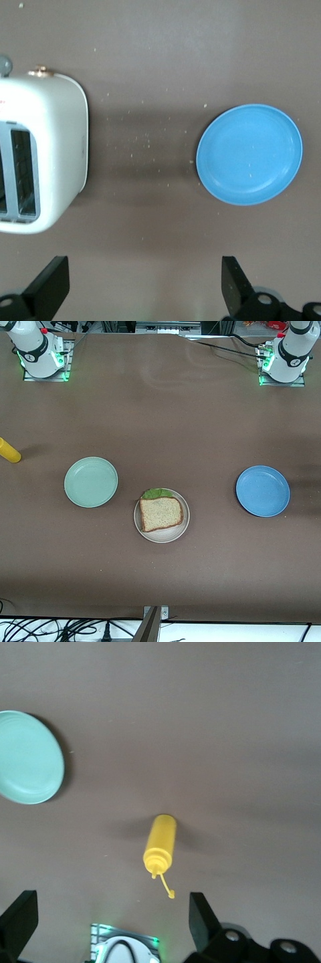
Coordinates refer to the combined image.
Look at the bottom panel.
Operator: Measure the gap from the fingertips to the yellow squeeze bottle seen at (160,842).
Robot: Approx. 27.5 cm.
